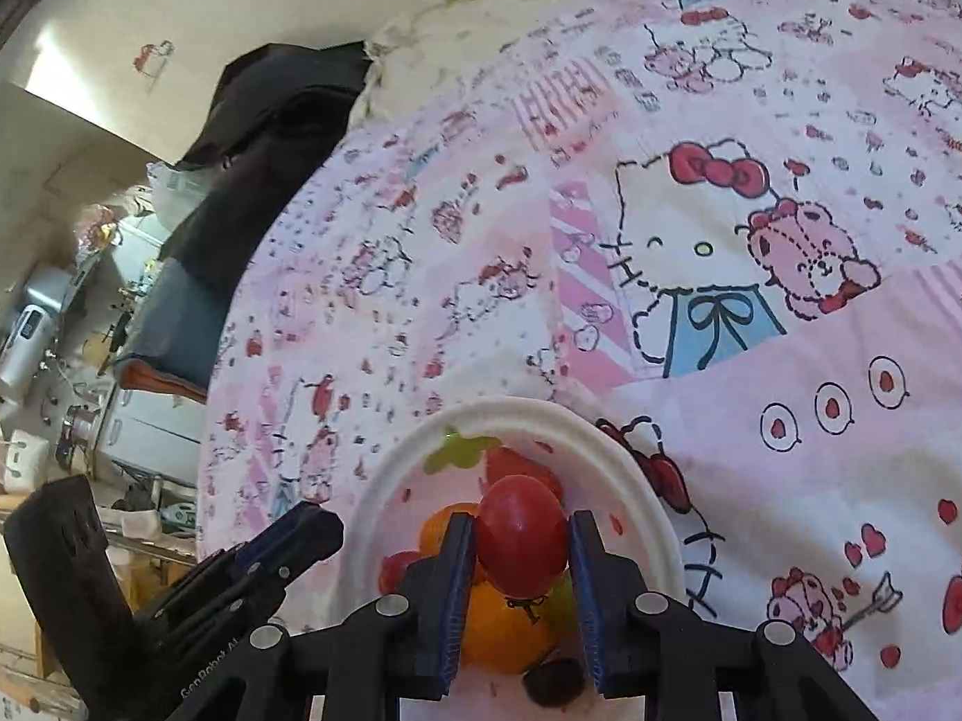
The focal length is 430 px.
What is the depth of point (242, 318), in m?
0.401
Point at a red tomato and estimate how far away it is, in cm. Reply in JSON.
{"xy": [521, 523], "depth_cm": 10.9}
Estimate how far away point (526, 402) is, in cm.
18.9
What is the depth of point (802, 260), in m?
0.133
